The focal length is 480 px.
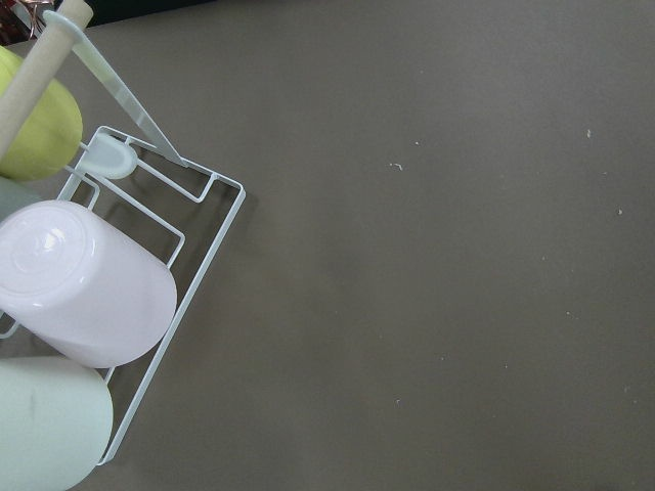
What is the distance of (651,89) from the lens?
16.22 inches

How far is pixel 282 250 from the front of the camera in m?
0.379

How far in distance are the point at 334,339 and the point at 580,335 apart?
190mm

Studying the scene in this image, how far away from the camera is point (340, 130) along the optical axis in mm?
402

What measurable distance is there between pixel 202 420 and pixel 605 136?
0.399 meters

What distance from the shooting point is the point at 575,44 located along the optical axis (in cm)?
42.1

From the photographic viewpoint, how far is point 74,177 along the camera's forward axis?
14.91 inches

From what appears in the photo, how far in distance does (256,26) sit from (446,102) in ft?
0.595

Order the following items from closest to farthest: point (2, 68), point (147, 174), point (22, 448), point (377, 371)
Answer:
point (22, 448) < point (2, 68) < point (377, 371) < point (147, 174)

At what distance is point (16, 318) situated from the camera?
0.710ft

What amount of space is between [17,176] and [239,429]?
0.225 m

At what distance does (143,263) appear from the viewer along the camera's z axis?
259mm

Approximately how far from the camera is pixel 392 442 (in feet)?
1.142

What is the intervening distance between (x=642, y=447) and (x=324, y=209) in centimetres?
29.7

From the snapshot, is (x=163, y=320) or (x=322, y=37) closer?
(x=163, y=320)

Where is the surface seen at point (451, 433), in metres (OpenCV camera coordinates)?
(0.091, 0.136, 0.350)

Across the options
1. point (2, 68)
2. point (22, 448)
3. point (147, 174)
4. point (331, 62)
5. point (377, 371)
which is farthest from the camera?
point (331, 62)

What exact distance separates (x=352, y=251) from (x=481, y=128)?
0.153m

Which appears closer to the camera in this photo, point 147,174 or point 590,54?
point 147,174

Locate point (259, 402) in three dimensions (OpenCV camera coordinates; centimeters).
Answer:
(-5.1, 11.5, 35.3)

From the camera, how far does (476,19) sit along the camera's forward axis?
16.77 inches

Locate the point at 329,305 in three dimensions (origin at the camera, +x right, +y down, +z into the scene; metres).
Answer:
(0.001, 0.044, 0.369)

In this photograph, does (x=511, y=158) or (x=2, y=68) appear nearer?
(x=2, y=68)
